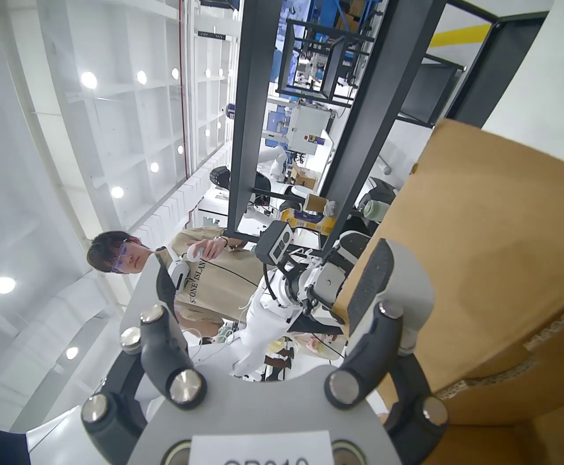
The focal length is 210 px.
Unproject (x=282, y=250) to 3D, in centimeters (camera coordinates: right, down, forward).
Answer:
(0.4, 3.7, 33.1)

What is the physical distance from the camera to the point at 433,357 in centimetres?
16.3

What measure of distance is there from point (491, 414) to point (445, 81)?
140.2 cm

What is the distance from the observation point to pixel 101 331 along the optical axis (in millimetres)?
3461

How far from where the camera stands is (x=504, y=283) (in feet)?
0.402

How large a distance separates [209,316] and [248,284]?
19.5cm

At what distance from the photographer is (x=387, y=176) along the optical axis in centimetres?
146.9

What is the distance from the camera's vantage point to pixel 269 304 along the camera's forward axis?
44.6 centimetres

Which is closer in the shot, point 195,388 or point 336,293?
point 195,388

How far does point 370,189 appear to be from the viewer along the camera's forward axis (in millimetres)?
1271

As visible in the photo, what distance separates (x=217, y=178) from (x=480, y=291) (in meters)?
1.580

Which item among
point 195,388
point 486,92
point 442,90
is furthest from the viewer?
point 442,90

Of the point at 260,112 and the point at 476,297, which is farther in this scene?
the point at 260,112

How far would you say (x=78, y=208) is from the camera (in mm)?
3018

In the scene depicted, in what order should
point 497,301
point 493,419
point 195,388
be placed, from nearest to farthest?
point 195,388, point 497,301, point 493,419

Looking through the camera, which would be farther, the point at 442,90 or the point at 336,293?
the point at 442,90

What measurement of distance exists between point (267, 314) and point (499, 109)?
1.813 feet

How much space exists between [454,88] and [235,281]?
1412 mm

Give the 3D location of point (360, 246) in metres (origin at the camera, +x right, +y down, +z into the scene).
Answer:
(0.113, 0.028, 0.299)

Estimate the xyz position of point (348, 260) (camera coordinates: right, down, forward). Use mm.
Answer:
(101, 49, 312)

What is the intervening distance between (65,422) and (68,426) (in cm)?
1.3

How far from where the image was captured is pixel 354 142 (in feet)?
2.097

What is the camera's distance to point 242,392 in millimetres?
59
